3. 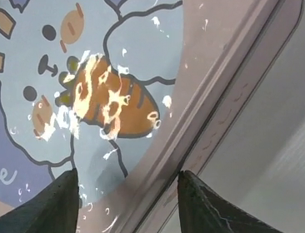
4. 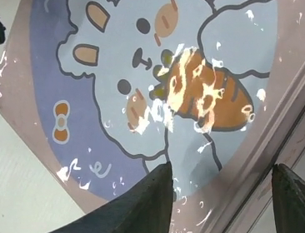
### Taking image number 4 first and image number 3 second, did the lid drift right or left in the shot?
left

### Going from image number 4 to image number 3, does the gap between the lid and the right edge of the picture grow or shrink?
grow

